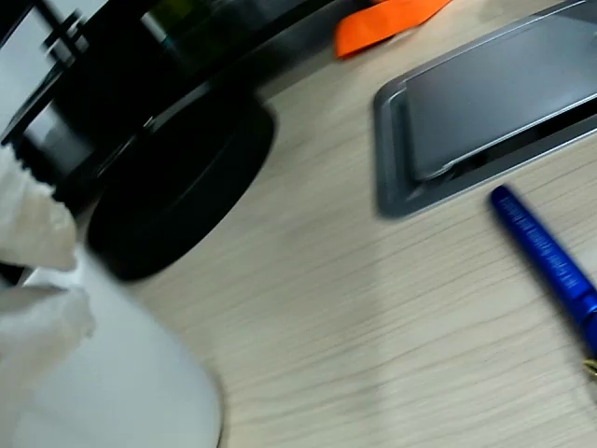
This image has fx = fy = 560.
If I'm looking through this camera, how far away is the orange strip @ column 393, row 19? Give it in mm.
I'd estimate 345 millimeters.

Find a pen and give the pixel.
column 547, row 257

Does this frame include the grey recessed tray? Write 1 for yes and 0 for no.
1

